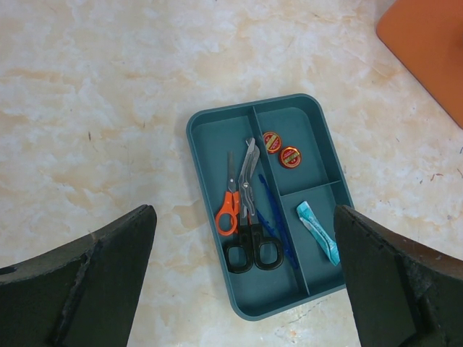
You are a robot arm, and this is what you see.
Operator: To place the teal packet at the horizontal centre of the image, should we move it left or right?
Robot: left
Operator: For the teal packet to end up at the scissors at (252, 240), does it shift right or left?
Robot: left
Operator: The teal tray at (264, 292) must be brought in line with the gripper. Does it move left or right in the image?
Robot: left
